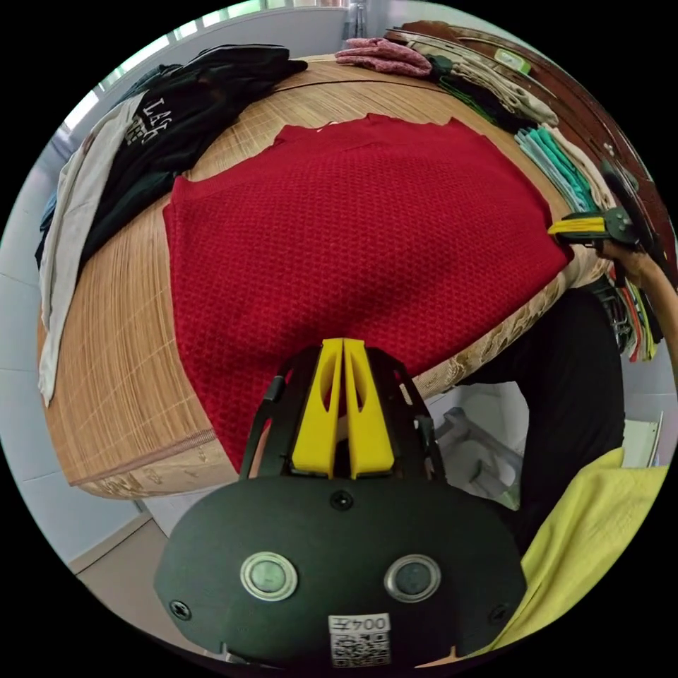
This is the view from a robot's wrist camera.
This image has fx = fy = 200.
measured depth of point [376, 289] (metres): 0.183
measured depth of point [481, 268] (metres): 0.189
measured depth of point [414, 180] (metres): 0.204
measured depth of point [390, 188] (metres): 0.199
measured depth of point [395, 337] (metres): 0.177
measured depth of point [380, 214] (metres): 0.191
